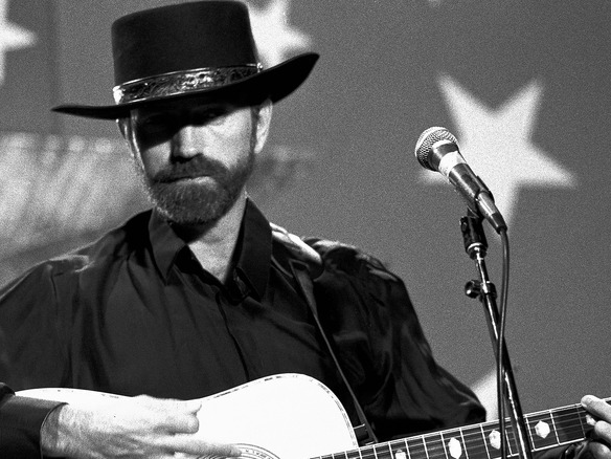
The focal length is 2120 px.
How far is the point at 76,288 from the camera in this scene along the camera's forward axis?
5828mm

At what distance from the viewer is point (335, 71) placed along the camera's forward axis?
8.38m

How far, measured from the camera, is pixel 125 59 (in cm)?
588

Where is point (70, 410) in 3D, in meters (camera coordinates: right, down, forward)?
(-0.55, 0.42, 4.95)

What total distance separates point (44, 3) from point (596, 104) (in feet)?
7.58

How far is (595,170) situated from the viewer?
8603mm

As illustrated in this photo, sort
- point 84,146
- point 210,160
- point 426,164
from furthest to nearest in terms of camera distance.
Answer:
point 84,146 → point 210,160 → point 426,164

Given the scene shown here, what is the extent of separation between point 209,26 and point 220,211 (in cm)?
51

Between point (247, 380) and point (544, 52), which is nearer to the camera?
point (247, 380)

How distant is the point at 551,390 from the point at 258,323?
2859mm

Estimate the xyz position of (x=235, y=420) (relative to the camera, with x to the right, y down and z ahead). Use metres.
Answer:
(-0.17, 0.46, 5.15)

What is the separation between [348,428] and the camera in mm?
5239

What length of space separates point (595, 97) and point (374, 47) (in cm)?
96

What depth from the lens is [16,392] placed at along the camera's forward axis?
5292 millimetres

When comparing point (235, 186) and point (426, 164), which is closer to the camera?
point (426, 164)

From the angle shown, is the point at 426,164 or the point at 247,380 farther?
the point at 247,380

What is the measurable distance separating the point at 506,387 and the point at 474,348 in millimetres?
4276

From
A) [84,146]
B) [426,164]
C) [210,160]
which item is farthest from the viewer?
[84,146]

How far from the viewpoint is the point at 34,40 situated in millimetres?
7899

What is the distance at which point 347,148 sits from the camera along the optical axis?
8337 mm

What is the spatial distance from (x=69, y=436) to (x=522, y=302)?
390cm

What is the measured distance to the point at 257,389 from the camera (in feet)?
17.2

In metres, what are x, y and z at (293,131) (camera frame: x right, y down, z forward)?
(-0.05, -0.38, 8.25)
